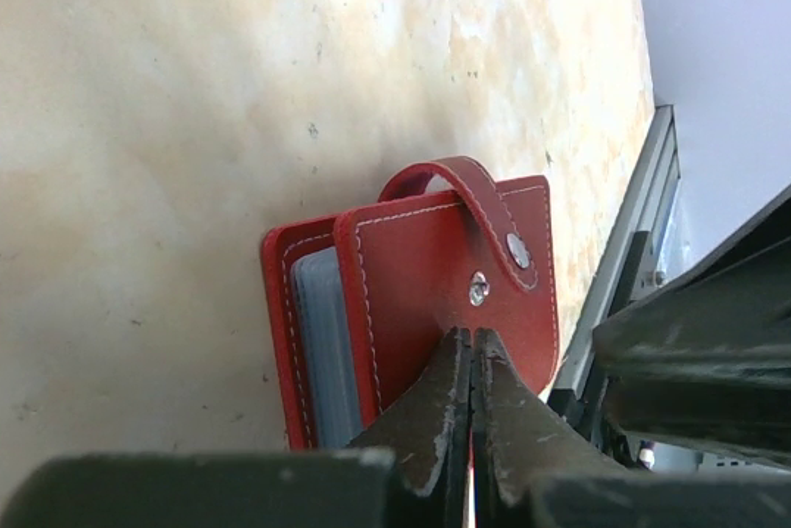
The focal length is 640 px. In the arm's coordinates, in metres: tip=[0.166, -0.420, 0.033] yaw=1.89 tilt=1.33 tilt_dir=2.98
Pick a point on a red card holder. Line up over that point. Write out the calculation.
Red card holder: at (444, 252)
Spot straight below the gripper: (470, 341)
Error right in the image ≈ -0.010 m
Error up in the image ≈ 0.019 m
Image right, in the arm's axes = (cos(yaw), sin(yaw)) = (cos(1.89), sin(1.89)) = (-0.314, 0.949)
Image up, in the arm's axes = (-sin(yaw), cos(yaw)) = (-0.949, -0.314)
Move = error right * image right + error up * image up = -0.010 * (-0.314, 0.949) + 0.019 * (-0.949, -0.314) = (-0.015, -0.015) m
Target = tip + move = (0.166, -0.420) + (-0.015, -0.015) = (0.151, -0.435) m
Length of the move = sqrt((-0.015)^2 + (-0.015)^2) = 0.021 m
Lined up before the move (within 0.02 m)? 0.021 >= 0.02, so no
